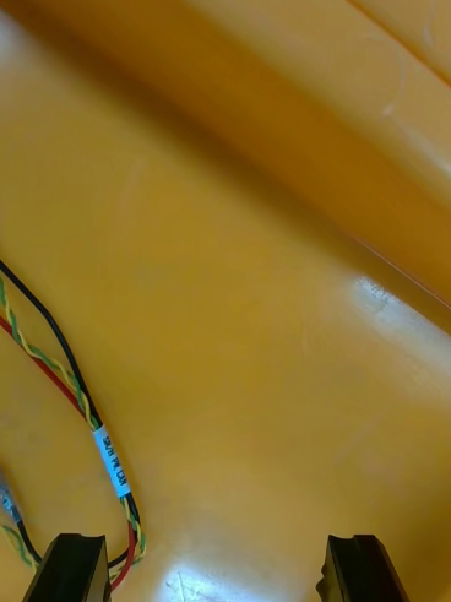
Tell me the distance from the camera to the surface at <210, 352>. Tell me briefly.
Close to 6.0 in.
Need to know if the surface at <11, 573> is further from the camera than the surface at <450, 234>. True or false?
true
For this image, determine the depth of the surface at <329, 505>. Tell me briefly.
Around 6.6 in.
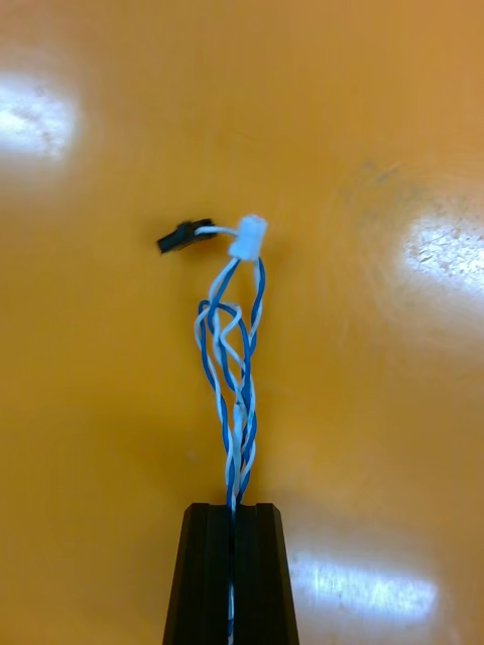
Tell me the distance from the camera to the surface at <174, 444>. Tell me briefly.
Close to 4.3 in.
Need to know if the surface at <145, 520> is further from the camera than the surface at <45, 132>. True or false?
true
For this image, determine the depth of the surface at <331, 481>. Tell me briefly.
Around 4.4 in.
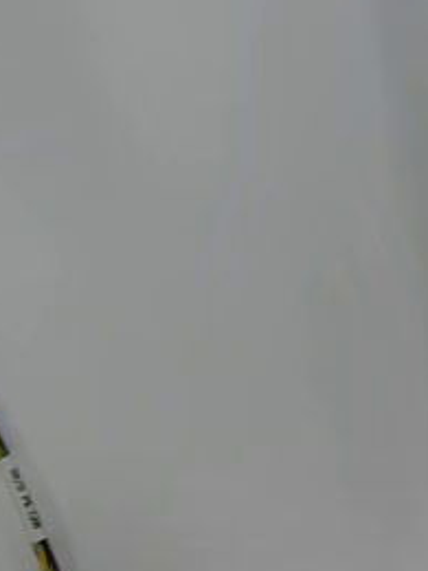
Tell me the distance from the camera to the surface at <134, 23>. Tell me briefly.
Close to 8.7 in.
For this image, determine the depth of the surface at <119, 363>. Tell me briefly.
Around 8.9 in.
